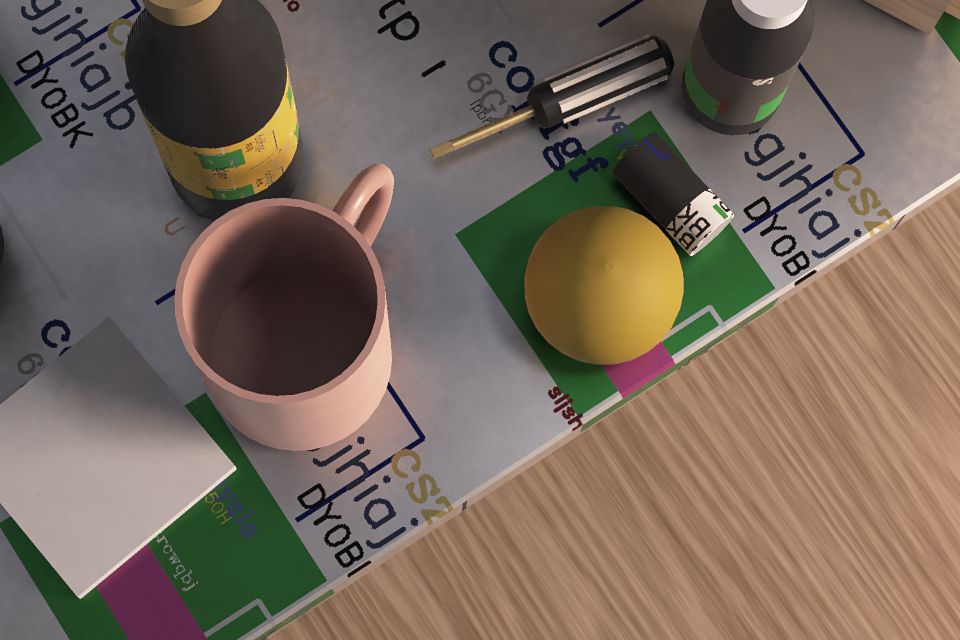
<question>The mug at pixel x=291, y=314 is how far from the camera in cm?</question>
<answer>About 99.9cm.</answer>
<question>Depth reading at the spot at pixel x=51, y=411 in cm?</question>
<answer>About 98.4cm.</answer>
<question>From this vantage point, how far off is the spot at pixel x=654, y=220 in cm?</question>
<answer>About 101.5cm.</answer>
